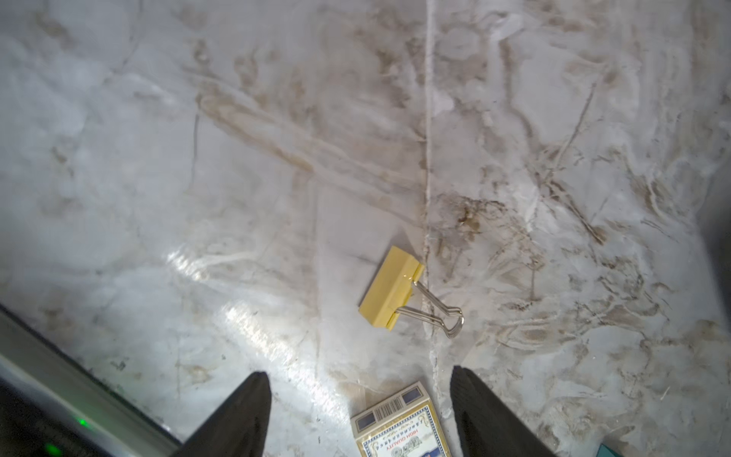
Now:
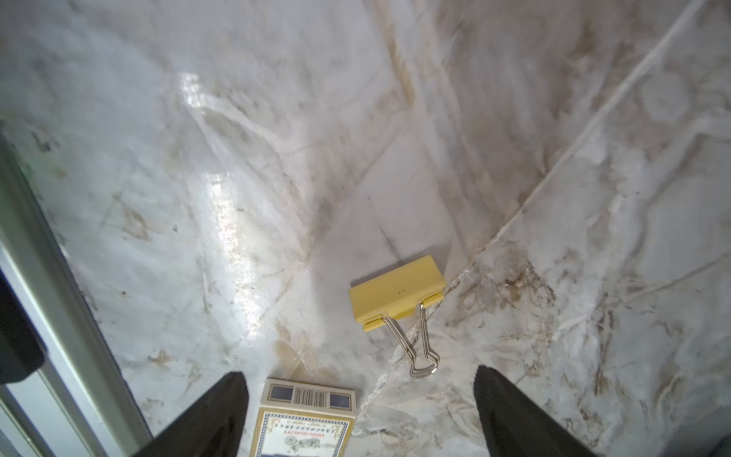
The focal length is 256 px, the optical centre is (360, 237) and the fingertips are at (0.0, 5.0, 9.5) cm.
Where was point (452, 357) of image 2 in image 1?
[468, 301]
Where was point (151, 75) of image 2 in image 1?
[158, 275]
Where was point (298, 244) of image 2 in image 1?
[305, 306]
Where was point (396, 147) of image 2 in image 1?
[322, 200]
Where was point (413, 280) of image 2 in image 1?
[392, 270]
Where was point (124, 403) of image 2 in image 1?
out of view
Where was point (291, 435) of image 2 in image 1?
[394, 448]
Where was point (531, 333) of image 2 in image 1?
[509, 239]
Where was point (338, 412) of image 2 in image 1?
[414, 404]
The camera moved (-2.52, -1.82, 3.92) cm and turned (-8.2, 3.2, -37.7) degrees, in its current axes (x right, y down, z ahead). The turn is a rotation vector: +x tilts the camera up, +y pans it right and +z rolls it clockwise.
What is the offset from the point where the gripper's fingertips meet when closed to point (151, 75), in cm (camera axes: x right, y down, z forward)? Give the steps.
In image 1: (158, 275)
Lens distortion: small, but non-square pixels can throw off triangulation
Depth: about 10.9 cm
Right of the camera: about -8.9 cm
Down from the camera: about -6.5 cm
From the fingertips = (right, down, depth) - fingertips = (-8.9, -6.5, 10.9) - (0.0, 5.0, 9.5) = (-8.9, -11.5, 1.4) cm
If I closed now, would that point be between the fingertips? no
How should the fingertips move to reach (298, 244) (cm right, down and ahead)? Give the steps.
In image 1: (305, 306)
Lens distortion: small, but non-square pixels can throw off triangulation
Depth: about 13.9 cm
Right of the camera = (x - centre x) * depth / focal length = (298 - 360) * 13.9 / 256 = -3.4 cm
Down from the camera = (y - centre y) * depth / focal length = (244 - 237) * 13.9 / 256 = 0.4 cm
From the fingertips = (right, down, depth) - fingertips = (-3.4, 0.4, 13.9) - (0.0, 5.0, 9.5) = (-3.4, -4.6, 4.4) cm
If I closed now, would that point be between the fingertips? no
